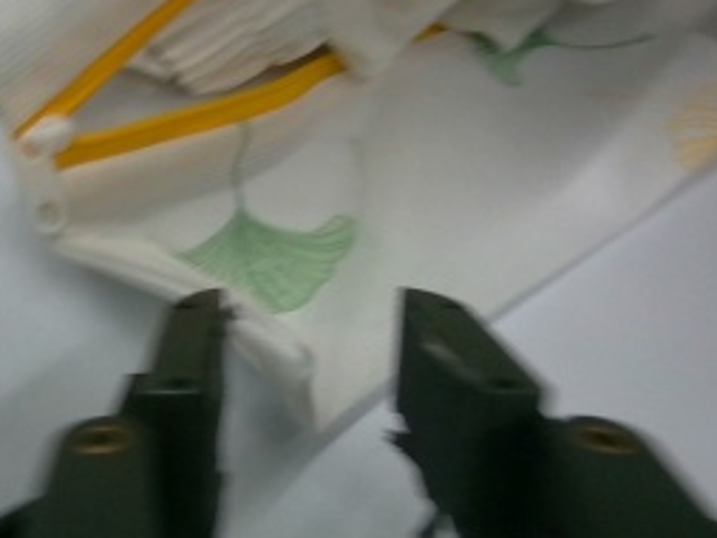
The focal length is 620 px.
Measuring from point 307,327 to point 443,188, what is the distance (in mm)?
64

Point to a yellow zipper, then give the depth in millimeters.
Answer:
(202,109), 155 millimeters

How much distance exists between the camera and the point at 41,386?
12.4 centimetres

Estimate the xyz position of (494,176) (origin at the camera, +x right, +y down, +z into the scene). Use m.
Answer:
(0.038, -0.026, 0.185)

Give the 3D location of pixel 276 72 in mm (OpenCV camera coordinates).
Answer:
(-25, -58, 183)

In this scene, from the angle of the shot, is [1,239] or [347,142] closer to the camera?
[1,239]

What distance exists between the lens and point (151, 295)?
13.6cm

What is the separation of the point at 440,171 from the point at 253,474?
10.1 cm

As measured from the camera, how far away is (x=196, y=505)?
0.073 meters

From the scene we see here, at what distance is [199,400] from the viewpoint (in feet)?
0.234

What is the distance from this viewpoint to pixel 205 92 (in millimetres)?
172

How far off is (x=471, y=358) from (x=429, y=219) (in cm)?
9.4

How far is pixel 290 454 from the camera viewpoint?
0.425ft

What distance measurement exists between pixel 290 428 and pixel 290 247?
0.046 metres

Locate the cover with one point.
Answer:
[287,310]

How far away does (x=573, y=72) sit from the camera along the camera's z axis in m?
0.214

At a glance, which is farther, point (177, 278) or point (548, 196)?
point (548, 196)

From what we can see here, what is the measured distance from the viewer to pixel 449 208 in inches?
6.90
